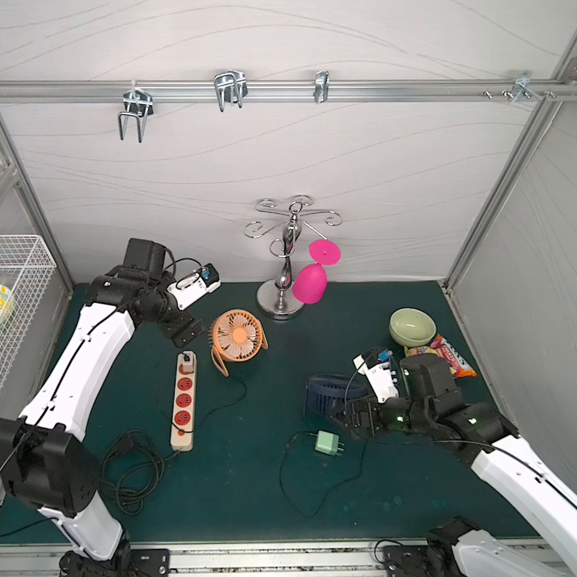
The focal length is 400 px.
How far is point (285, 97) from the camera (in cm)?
81.3
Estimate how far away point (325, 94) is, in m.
0.796
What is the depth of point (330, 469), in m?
0.884
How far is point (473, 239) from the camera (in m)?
1.126
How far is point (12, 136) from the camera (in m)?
0.918
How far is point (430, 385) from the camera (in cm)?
59.2
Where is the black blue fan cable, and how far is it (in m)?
(343, 482), 0.871 m
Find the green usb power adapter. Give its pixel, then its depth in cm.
(328, 443), 88.8 cm
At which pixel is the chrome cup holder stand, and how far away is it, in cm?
(278, 299), 119.0 cm
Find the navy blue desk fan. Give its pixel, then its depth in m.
(322, 390), 0.889 m
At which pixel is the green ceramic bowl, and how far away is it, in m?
(410, 327), 1.092 m
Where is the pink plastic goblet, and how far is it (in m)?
(309, 286), 1.017 m
